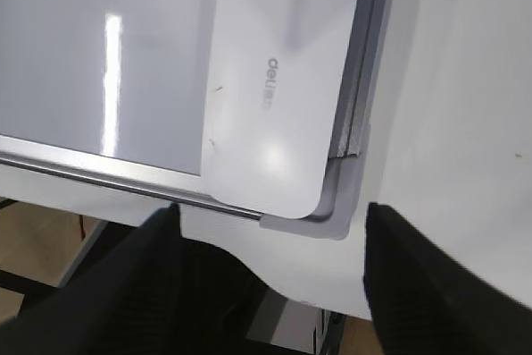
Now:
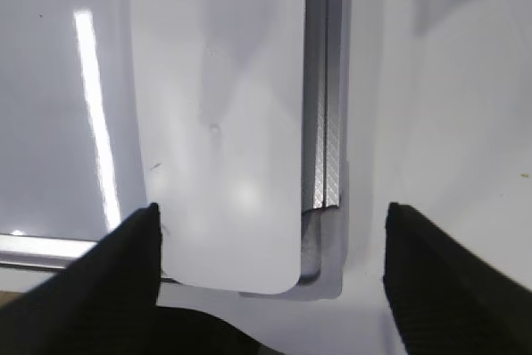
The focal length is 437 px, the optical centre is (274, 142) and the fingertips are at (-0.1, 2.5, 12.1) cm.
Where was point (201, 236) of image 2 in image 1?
[240, 162]
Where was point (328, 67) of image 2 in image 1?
[367, 43]
